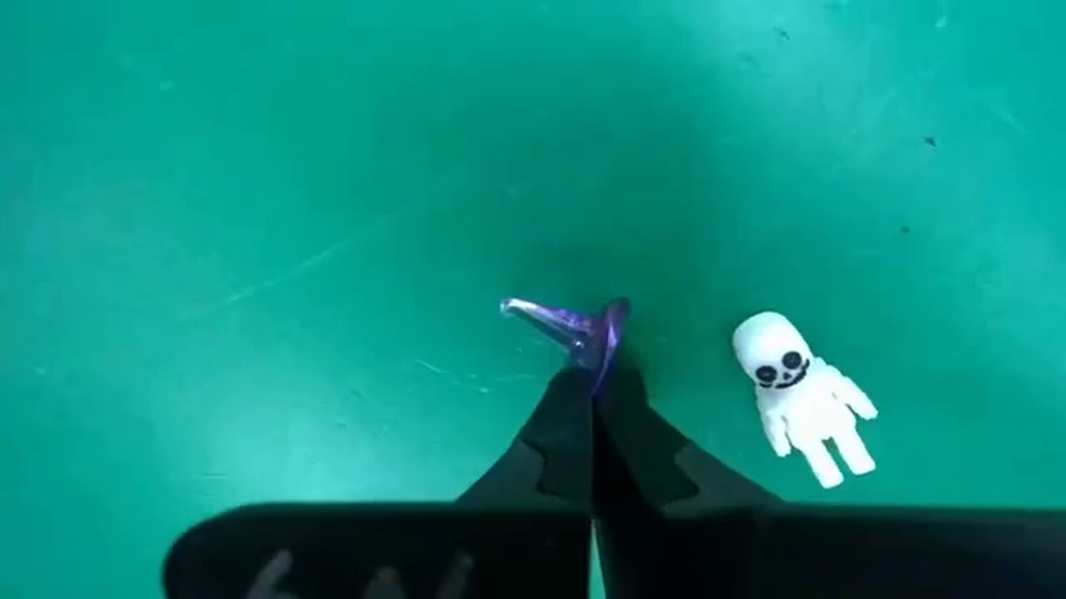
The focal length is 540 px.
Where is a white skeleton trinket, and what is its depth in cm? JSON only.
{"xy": [800, 396], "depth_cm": 10.3}
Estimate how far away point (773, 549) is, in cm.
3.7
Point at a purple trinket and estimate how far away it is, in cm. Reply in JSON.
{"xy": [570, 325], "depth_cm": 10.6}
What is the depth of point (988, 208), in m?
0.092
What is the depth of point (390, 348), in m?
0.114
